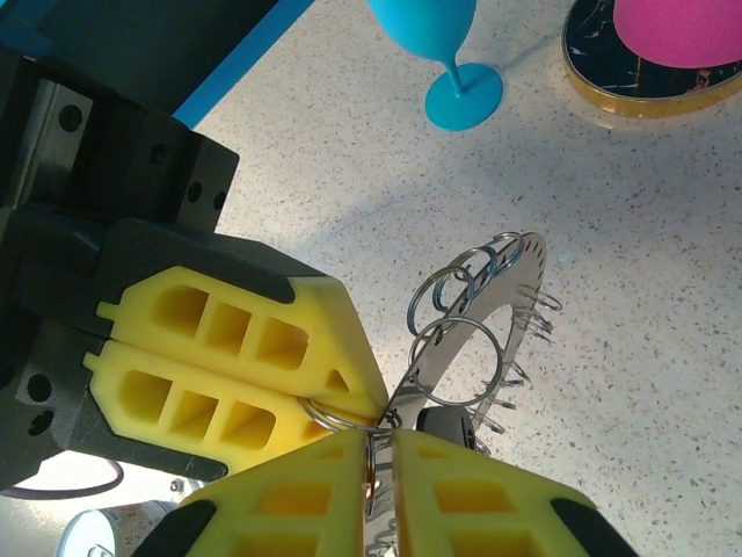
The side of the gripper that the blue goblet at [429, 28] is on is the right.
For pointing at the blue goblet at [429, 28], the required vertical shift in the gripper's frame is up.
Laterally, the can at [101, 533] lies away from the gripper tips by 230 mm left.
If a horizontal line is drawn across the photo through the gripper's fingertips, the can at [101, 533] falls below it.
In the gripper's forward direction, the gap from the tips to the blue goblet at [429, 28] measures 299 mm.
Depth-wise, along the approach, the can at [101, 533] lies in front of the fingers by 176 mm.
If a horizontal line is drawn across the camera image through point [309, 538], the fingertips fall above it.
